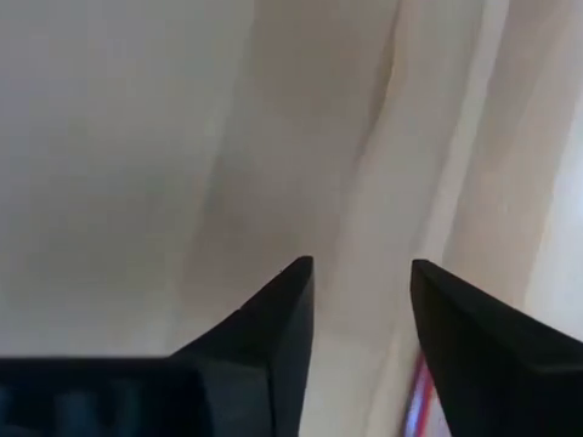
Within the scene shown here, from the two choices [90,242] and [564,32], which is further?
[564,32]

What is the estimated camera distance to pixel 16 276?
4.48 inches

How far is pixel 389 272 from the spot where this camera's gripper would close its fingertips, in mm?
42

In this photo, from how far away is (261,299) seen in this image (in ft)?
0.28

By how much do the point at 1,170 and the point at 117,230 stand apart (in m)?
0.03

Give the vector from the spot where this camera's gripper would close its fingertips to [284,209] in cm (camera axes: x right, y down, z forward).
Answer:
(-2.0, -2.2, 2.5)

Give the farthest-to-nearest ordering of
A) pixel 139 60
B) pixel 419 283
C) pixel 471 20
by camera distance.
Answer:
pixel 471 20
pixel 139 60
pixel 419 283

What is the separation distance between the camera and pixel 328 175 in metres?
0.14

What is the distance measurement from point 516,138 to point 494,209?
0.103ft

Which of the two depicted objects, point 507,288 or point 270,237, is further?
point 507,288

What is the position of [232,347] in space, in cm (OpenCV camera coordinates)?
(-0.9, 2.1, 6.4)

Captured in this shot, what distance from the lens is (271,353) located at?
0.209 feet

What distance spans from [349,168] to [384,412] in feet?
0.31

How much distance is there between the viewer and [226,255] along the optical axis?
0.13 metres

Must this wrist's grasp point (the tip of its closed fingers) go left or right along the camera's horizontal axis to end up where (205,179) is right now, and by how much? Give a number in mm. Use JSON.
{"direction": "left", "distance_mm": 45}

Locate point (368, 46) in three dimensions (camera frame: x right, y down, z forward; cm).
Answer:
(2.7, -6.1, 13.7)

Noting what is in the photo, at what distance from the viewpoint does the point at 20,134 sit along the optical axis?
0.11 metres

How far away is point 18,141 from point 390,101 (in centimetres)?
11.6

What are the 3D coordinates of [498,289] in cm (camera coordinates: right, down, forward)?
(8.8, 3.0, 16.1)

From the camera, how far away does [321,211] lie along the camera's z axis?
13.7 centimetres

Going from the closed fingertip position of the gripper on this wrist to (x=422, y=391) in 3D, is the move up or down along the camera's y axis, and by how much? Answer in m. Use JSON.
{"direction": "down", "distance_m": 0.051}

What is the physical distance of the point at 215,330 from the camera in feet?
0.23

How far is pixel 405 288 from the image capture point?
148mm

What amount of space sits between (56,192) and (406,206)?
113 mm

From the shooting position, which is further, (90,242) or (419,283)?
(90,242)

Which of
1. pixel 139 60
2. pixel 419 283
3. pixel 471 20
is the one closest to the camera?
pixel 419 283

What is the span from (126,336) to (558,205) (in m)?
0.18
